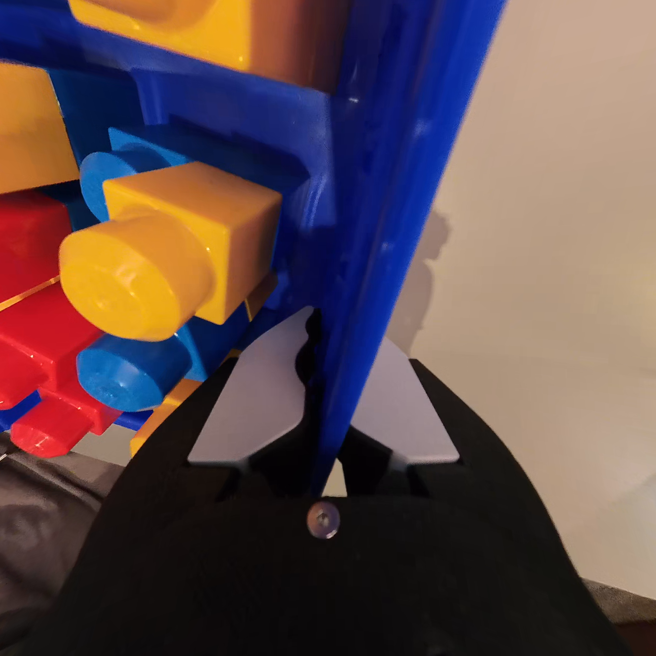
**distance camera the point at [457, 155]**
It's about 141 millimetres away.

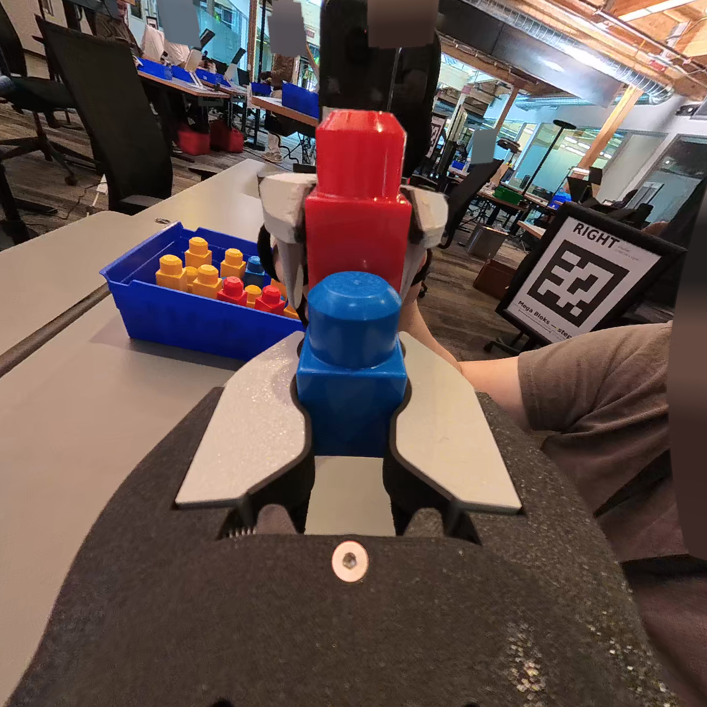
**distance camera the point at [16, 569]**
It's about 219 millimetres away.

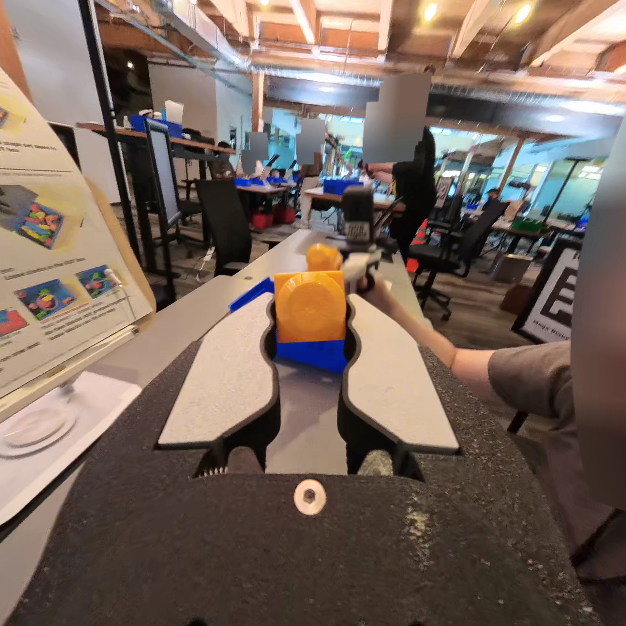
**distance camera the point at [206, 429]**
It's about 65 millimetres away.

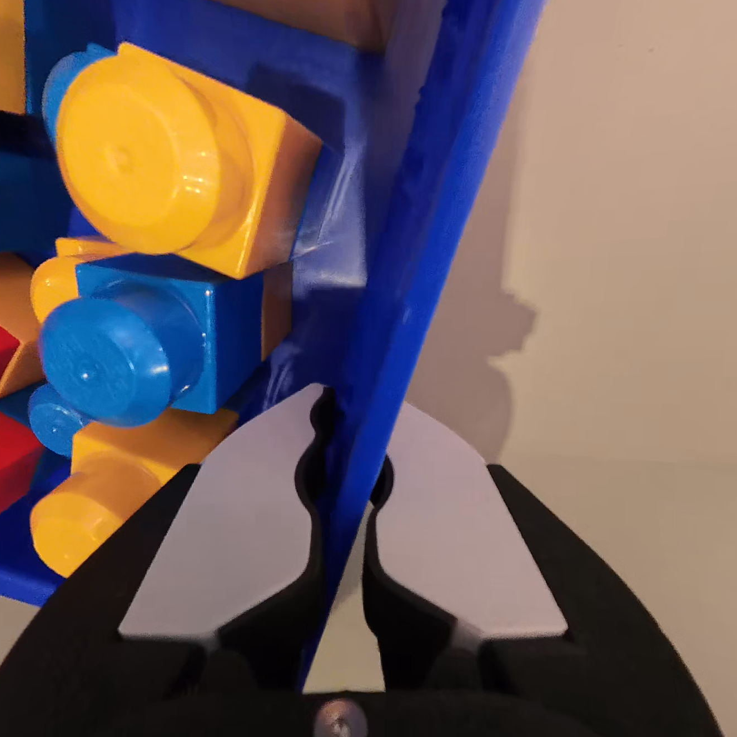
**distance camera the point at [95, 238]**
It's about 132 millimetres away.

